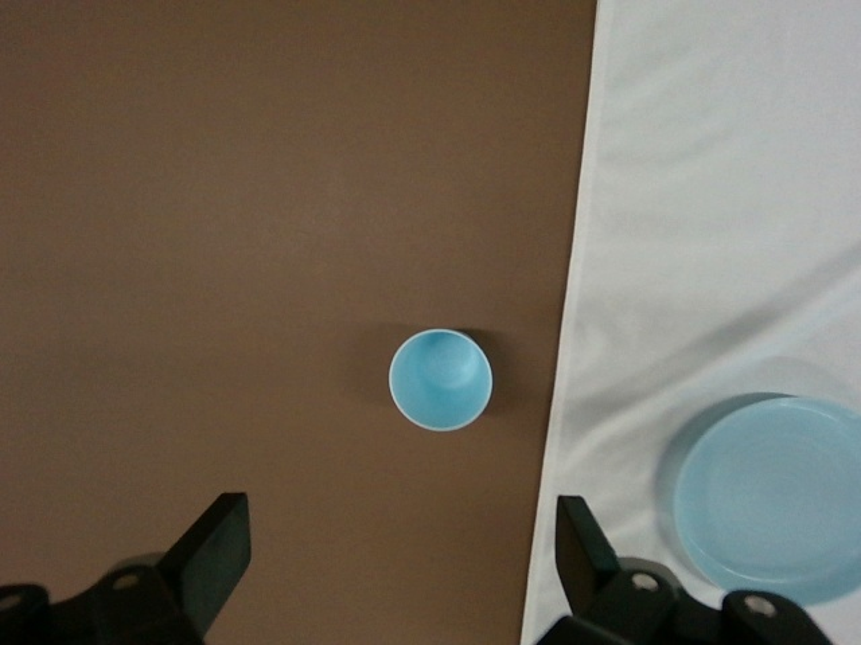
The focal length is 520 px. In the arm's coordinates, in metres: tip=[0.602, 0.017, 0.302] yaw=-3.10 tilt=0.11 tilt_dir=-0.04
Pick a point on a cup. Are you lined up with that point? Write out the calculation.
Cup: pixel (440, 376)
Where the gripper would land: (460, 373)
Offset right in the picture ≈ -0.018 m
Offset up in the picture ≈ -0.003 m
Picture right, in the arm's axes = (cos(yaw), sin(yaw)) = (cos(-3.10), sin(-3.10)) = (-0.999, -0.042)
Picture up, in the arm's axes = (-sin(yaw), cos(yaw)) = (0.042, -0.999)
Move = offset right × picture right + offset up × picture up = -0.018 × (-0.999, -0.042) + (-0.003) × (0.042, -0.999) = (0.018, 0.004) m
Target = tip + move = (0.602, 0.017) + (0.018, 0.004) = (0.620, 0.021) m
Distance to move = √(0.018² + 0.004²) = 0.018 m
Lined up (within 0.02 m)? 0.018 < 0.02, so yes
